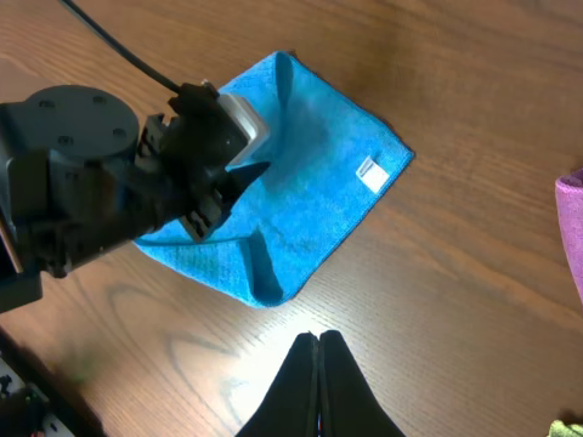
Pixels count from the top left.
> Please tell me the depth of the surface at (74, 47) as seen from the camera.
Its depth is about 58.9 cm.
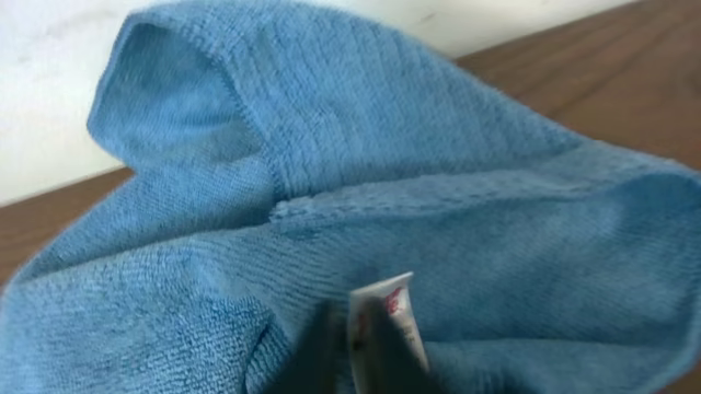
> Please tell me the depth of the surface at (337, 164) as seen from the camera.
Its depth is about 14.1 cm.
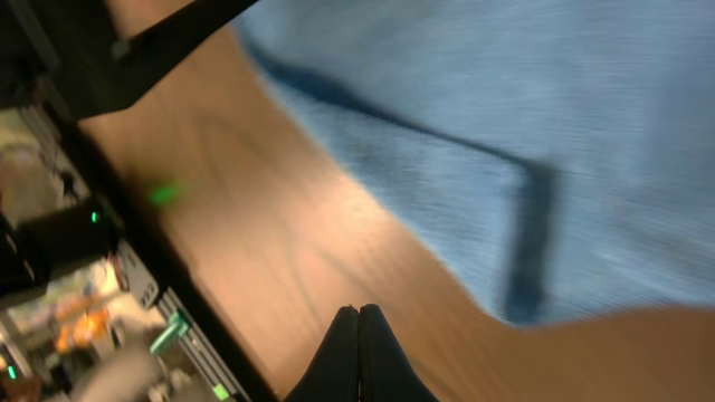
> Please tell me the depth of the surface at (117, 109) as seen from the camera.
Its depth is about 12.3 cm.
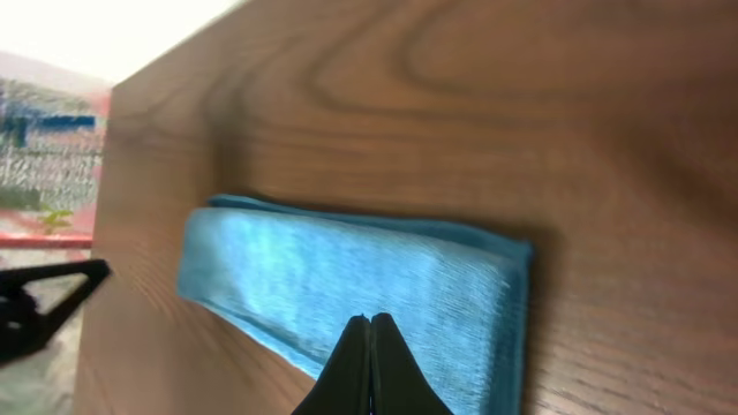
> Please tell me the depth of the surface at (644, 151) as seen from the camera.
Its depth is about 13.3 cm.
